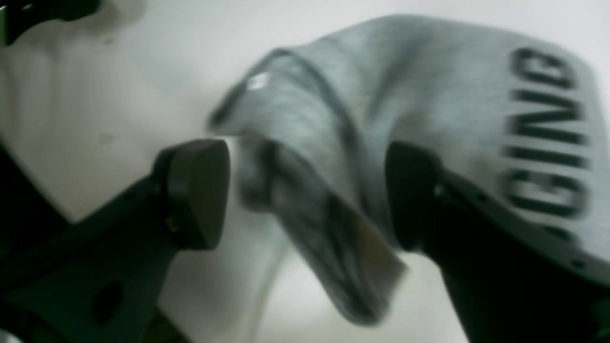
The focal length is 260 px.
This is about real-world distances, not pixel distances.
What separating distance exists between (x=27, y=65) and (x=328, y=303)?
1.717 ft

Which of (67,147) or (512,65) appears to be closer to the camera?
(512,65)

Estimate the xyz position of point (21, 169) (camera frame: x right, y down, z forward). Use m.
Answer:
(-0.371, -0.003, 0.335)

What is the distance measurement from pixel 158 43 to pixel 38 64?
0.207 metres

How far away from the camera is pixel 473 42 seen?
0.231 m

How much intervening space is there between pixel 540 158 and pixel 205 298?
12.08 inches

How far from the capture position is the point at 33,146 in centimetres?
33.8

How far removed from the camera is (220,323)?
0.235 metres

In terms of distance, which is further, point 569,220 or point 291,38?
point 291,38

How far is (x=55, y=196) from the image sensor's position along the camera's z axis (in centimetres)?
31.2

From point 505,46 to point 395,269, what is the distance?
213mm

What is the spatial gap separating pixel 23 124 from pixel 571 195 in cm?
61.3

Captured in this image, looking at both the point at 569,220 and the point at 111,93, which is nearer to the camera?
the point at 569,220

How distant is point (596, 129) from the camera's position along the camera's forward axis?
0.646 ft

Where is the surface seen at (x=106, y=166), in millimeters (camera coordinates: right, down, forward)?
(-233, -6, 303)

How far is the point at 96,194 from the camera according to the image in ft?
0.979

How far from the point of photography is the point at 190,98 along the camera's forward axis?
0.294 metres

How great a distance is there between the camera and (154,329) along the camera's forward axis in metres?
0.249

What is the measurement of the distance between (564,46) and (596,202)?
129mm

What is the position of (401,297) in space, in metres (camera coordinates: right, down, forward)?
(0.074, 0.096, 0.199)

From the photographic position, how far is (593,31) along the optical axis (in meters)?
0.211
